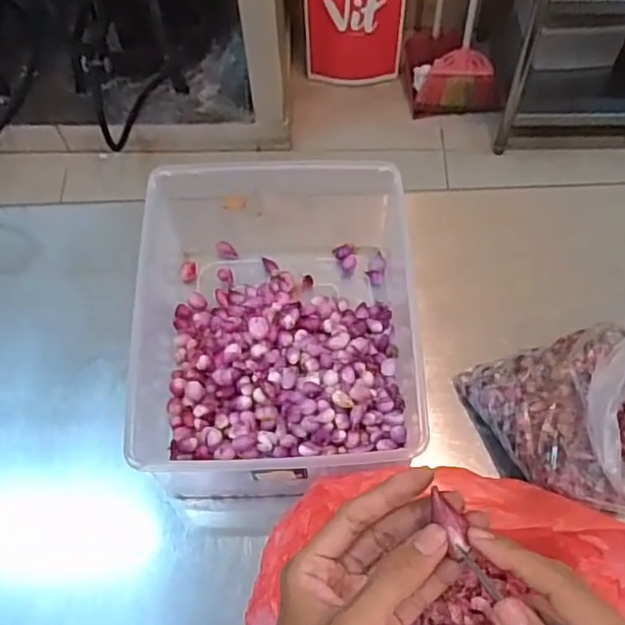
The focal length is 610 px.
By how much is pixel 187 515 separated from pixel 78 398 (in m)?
0.200

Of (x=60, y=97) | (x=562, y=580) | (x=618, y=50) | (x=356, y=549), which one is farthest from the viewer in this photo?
(x=60, y=97)

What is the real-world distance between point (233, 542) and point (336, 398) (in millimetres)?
189

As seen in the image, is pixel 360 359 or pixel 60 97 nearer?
pixel 360 359

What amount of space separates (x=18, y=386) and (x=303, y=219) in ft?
1.284

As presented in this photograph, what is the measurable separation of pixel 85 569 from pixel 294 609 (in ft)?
1.411

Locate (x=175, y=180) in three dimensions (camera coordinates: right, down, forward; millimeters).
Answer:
(-149, -130, 741)

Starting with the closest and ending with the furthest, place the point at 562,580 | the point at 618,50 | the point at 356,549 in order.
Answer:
the point at 562,580
the point at 356,549
the point at 618,50

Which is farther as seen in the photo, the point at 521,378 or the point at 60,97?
the point at 60,97

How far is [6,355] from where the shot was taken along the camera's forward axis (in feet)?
2.407

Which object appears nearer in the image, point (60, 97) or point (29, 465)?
point (29, 465)

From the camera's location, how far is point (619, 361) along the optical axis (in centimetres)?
57.7

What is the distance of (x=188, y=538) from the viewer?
61.9 centimetres

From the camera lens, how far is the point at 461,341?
1125 millimetres

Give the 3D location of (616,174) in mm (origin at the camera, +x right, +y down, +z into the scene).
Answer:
(955, -394, 1998)

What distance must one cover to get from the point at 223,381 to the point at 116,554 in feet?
0.717

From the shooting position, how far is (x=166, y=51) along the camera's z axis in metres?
1.986

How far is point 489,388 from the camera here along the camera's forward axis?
656 millimetres

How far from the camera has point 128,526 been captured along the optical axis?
63.7 cm

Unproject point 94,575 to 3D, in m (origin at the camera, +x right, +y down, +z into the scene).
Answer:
(-0.227, 0.278, 0.601)

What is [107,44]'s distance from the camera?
1.951 m

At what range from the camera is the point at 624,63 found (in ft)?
6.233
